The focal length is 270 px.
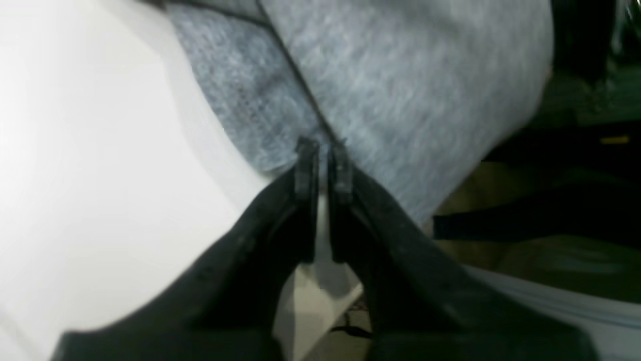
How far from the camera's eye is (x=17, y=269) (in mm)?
90

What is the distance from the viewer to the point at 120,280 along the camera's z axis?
0.104 m

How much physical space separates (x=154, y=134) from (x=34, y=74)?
1.59 inches

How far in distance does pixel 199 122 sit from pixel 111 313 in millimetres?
82

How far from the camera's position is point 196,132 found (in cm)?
11.8

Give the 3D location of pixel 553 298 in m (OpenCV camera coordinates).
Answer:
(0.146, 0.074, 0.172)

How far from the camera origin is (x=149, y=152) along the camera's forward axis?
0.359 feet

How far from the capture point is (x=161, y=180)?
0.364 ft

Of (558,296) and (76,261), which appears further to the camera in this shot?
(558,296)

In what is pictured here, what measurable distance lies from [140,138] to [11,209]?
1.79 inches

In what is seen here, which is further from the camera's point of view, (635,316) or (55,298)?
(635,316)

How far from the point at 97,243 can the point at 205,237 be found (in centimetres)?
3.7

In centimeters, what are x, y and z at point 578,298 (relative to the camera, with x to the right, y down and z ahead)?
(15.6, 7.1, 16.5)

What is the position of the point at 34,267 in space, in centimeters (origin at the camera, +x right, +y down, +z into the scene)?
(-10.0, 2.9, 9.2)

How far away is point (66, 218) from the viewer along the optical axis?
0.316 feet

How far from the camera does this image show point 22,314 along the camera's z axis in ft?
0.295

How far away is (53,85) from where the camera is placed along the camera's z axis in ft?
0.311

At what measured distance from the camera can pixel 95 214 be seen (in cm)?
10.0

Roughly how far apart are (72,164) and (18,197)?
18 mm
